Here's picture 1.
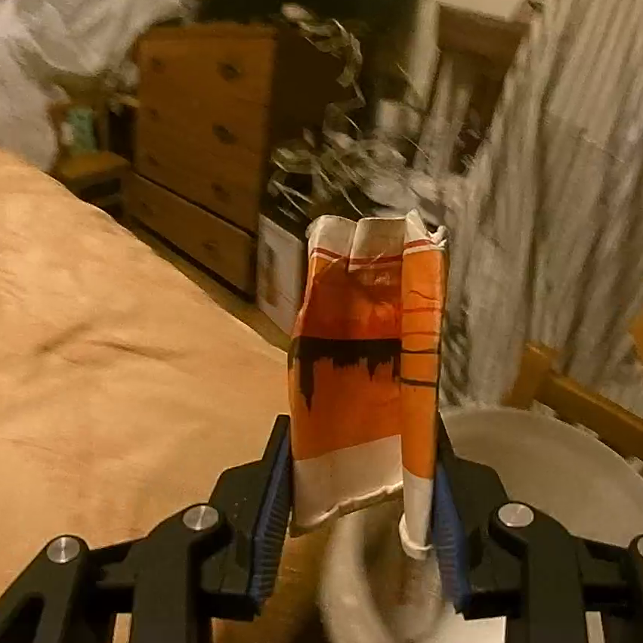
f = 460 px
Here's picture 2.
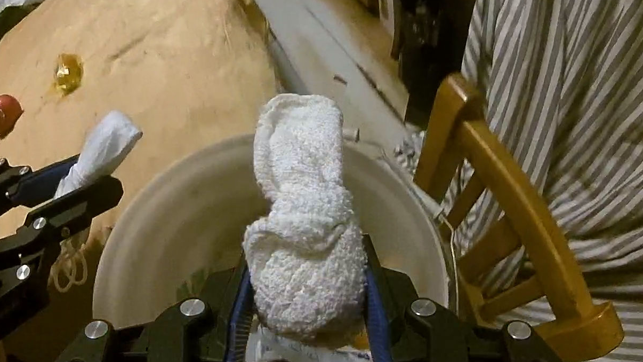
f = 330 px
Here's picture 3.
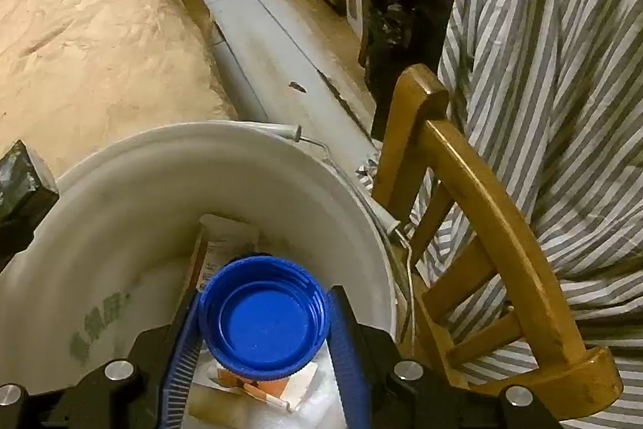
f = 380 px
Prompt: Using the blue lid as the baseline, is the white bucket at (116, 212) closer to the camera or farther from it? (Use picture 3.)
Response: farther

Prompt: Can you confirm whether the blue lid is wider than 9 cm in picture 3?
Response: no

